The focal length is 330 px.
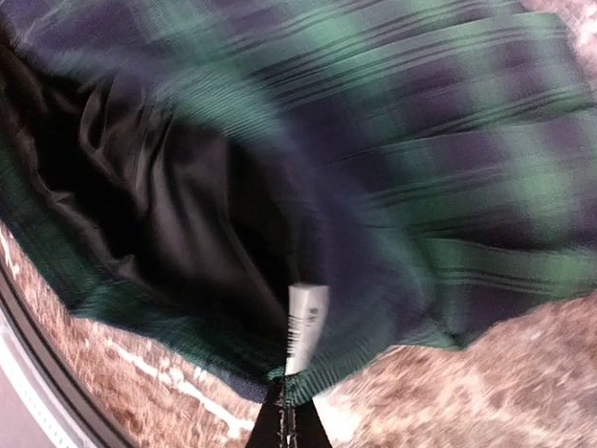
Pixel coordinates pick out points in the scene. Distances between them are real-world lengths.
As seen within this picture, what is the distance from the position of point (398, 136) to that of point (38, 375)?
41.8 centimetres

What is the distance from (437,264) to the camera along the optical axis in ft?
0.573

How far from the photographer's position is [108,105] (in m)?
0.206

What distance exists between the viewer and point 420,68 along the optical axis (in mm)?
164

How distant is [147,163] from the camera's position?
0.691 ft

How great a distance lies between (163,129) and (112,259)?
0.326 feet

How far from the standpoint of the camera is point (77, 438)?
0.242 m

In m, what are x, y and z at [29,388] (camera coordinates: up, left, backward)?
(-0.195, 0.315, -0.260)

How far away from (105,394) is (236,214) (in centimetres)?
22.3

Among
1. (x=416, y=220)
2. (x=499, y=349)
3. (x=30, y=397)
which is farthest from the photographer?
(x=30, y=397)

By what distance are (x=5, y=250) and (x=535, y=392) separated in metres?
0.560

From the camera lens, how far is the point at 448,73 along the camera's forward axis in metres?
0.161

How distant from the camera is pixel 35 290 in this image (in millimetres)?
270

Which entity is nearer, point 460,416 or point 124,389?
point 460,416

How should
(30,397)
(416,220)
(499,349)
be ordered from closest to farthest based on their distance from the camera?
(416,220) → (499,349) → (30,397)

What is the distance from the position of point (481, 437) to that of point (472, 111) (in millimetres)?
233

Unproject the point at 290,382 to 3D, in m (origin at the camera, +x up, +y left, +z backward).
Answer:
(-0.045, 0.002, -0.086)

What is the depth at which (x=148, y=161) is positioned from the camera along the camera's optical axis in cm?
21.0

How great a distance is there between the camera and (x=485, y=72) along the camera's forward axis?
158 millimetres

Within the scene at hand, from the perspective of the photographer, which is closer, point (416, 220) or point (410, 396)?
point (416, 220)

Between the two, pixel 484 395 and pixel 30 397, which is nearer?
pixel 484 395

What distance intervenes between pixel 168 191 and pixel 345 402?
0.193m

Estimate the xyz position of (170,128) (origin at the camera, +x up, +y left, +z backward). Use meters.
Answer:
(0.065, 0.087, -0.206)
